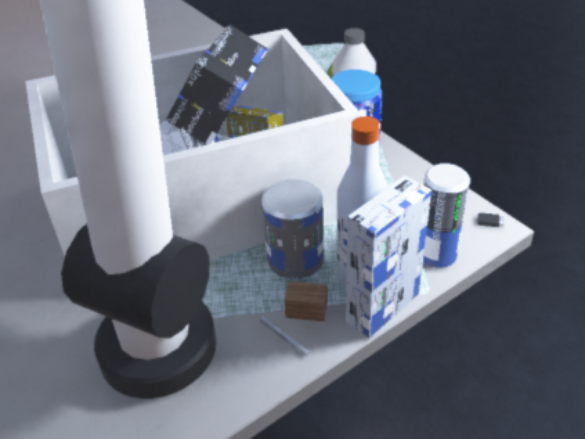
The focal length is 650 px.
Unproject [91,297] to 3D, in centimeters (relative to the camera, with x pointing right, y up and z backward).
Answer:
(-19.4, -7.5, -64.9)

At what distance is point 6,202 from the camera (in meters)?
0.974

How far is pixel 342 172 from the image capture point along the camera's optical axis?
2.810 ft

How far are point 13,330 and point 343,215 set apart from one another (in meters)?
0.415

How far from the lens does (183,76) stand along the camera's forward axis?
0.962m

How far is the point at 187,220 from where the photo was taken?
2.664 feet

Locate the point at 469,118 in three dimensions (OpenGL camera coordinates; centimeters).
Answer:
(63.6, 36.3, -230.6)

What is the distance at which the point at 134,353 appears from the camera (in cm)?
71.0

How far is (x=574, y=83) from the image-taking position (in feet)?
8.050

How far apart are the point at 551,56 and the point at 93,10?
99.09 inches

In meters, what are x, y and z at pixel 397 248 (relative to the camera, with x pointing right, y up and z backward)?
(0.113, -0.031, -0.702)

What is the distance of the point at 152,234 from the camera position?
0.616m

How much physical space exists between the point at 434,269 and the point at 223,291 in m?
0.270

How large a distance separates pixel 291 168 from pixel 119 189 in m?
0.291

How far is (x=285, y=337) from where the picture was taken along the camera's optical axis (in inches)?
29.91

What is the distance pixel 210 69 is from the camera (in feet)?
2.530
